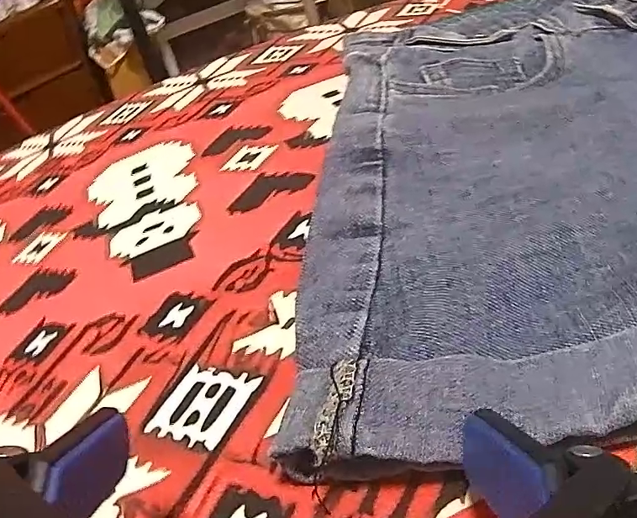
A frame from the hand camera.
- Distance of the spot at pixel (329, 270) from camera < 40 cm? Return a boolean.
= True
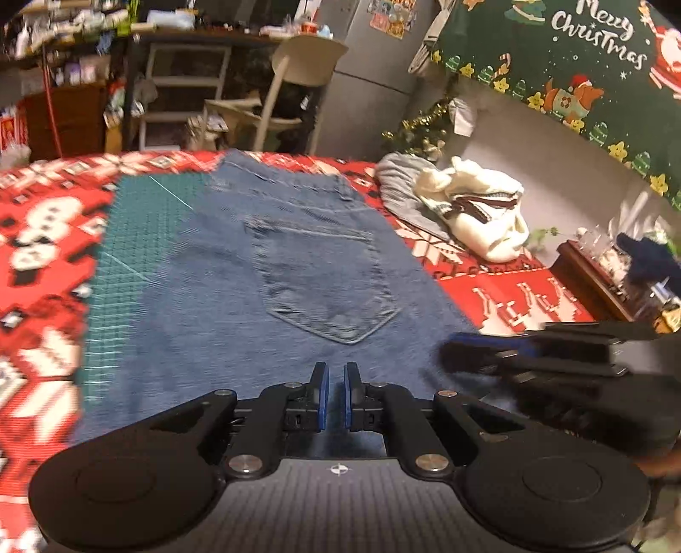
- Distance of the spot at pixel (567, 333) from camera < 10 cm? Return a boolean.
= False
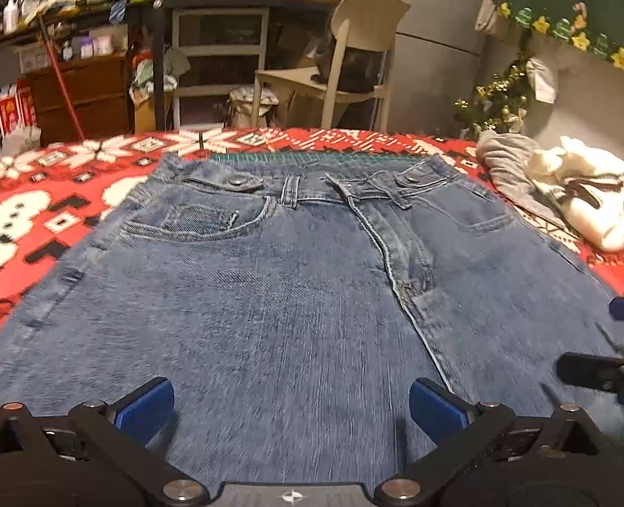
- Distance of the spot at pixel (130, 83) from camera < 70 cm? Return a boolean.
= False
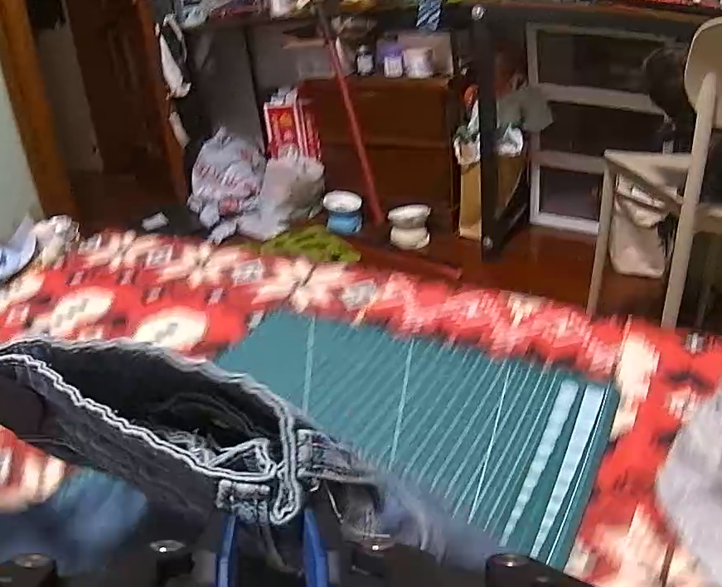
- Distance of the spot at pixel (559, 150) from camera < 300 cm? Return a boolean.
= True
